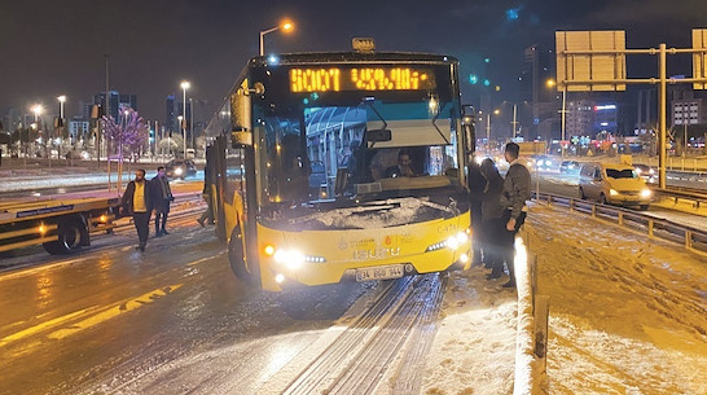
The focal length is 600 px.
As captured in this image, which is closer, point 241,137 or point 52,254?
point 241,137

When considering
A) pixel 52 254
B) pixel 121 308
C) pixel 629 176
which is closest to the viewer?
pixel 121 308

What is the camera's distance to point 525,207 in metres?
9.02

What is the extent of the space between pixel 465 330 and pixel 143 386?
11.4 feet

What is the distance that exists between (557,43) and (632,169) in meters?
7.17

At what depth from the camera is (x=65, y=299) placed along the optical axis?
947cm

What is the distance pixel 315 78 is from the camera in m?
7.84

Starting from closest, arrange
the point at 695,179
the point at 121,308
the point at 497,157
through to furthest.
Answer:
1. the point at 121,308
2. the point at 695,179
3. the point at 497,157

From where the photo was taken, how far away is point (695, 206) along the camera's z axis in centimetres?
2640

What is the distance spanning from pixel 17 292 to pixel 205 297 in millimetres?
3300

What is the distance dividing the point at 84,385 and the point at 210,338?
165cm

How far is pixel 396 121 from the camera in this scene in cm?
796

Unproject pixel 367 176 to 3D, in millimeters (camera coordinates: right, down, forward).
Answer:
(176, -267, 7735)

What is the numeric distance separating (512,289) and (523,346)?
416 cm

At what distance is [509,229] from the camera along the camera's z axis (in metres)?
8.67

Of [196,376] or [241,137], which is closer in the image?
[196,376]

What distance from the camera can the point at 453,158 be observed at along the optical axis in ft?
27.0

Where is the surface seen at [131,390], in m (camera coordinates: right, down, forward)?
(-2.00, 1.74, 5.53)

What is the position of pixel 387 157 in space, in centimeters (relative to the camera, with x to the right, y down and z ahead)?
(45, -53, 786)

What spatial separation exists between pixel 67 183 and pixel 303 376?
44.0 meters

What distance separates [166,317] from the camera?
8.18 m

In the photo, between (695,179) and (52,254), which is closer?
(52,254)

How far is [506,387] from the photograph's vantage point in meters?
5.08
